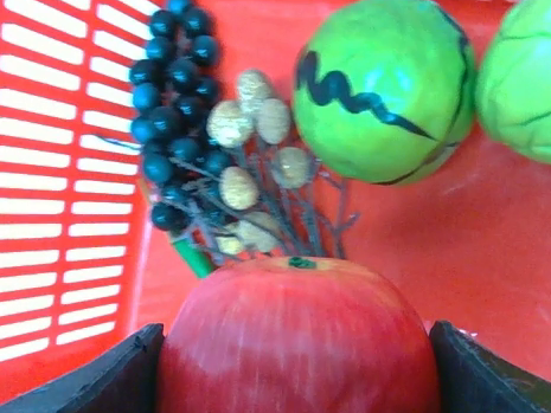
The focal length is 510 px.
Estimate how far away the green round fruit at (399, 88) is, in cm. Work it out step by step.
True size ~ 7.2 cm
Edge pixels: (294, 88), (472, 88)
Size in the image = 472 - 294 = 178 px
Depth = focal length * true size / size in the image = 510 * 7.2 / 178 = 20.6 cm
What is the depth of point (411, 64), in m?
0.192
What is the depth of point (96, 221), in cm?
32.6
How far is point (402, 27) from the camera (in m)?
0.194
